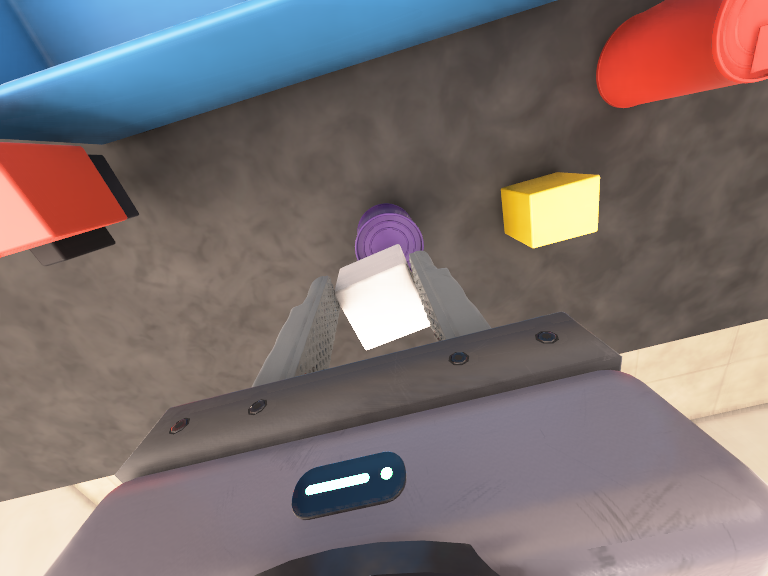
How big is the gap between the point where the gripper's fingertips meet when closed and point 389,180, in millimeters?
146

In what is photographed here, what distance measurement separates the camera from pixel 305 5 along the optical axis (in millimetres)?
140

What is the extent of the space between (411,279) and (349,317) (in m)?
0.048

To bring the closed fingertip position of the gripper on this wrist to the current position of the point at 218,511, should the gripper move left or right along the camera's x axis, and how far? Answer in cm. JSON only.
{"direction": "left", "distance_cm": 2.1}

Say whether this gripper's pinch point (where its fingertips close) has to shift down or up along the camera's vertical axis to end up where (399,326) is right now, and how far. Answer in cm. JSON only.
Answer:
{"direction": "down", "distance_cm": 3.0}

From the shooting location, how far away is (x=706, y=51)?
17.9 centimetres

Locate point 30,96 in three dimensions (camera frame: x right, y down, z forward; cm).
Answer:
(-18.3, -9.9, 14.8)

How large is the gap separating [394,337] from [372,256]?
0.061 metres

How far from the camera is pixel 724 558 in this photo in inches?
1.31

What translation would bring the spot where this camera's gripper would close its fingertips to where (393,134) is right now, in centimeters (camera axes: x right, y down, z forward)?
(1.6, -14.1, 8.6)

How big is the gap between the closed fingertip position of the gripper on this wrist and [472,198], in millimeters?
176

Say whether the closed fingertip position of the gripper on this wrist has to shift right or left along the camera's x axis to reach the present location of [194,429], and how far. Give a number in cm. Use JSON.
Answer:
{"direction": "left", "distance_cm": 3.9}

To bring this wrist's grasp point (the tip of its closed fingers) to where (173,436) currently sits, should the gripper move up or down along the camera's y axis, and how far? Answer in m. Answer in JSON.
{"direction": "down", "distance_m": 0.040}

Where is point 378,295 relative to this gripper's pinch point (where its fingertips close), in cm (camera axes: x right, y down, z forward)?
(0.3, 0.9, -0.3)

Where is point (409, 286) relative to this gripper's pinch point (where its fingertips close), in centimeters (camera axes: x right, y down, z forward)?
(2.3, 0.4, -0.5)

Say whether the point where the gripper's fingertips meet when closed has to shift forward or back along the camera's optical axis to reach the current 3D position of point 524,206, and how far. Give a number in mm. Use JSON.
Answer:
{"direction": "forward", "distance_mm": 71}

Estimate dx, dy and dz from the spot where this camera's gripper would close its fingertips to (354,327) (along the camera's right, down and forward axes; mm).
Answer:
(-13, 31, 6)

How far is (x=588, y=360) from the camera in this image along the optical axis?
2.26 inches

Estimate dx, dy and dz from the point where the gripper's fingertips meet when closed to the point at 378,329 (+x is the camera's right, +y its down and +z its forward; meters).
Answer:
(0.003, 0.032, 0.007)

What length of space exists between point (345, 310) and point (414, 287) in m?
0.047
